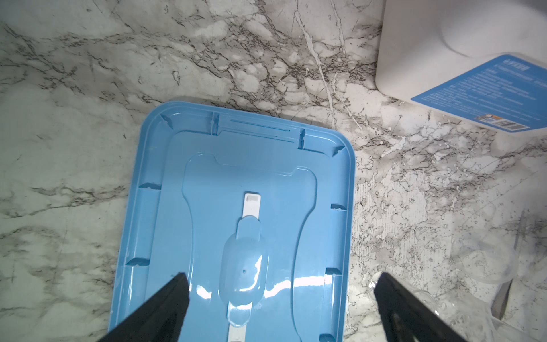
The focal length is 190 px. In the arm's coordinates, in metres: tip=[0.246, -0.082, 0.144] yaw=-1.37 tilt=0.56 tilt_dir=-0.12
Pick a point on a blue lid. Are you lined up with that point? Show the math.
Blue lid: at (261, 255)
Where the gripper would land: (257, 229)
Offset right in the image ≈ 0.003 m
Offset up in the image ≈ -0.028 m
Image right, in the arm's axes = (cos(yaw), sin(yaw)) = (cos(-1.37), sin(-1.37)) = (0.199, -0.980)
Image up, in the arm's axes = (-sin(yaw), cos(yaw)) = (0.980, 0.199)
Move = offset right × image right + offset up × image up = 0.003 × (0.199, -0.980) + (-0.028) × (0.980, 0.199) = (-0.027, -0.009) m
Goal = tip + move = (0.246, -0.082) + (-0.027, -0.009) = (0.219, -0.091) m
Distance to move = √((-0.027)² + (-0.009)²) = 0.028 m
Lined up (within 0.02 m)? 0.028 ≥ 0.02, so no
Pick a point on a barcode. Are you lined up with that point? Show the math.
Barcode: at (506, 124)
Where the gripper would land: (257, 229)
Offset right in the image ≈ 0.339 m
Offset up in the image ≈ 0.128 m
Image right, in the arm's axes = (cos(yaw), sin(yaw)) = (cos(-1.37), sin(-1.37)) = (0.199, -0.980)
Image up, in the arm's axes = (-sin(yaw), cos(yaw)) = (0.980, 0.199)
Move = offset right × image right + offset up × image up = 0.339 × (0.199, -0.980) + 0.128 × (0.980, 0.199) = (0.193, -0.307) m
Goal = tip + move = (0.246, -0.082) + (0.193, -0.307) = (0.439, -0.389) m
Distance to move = √(0.193² + (-0.307)²) = 0.363 m
Lined up (within 0.02 m)? 0.363 ≥ 0.02, so no
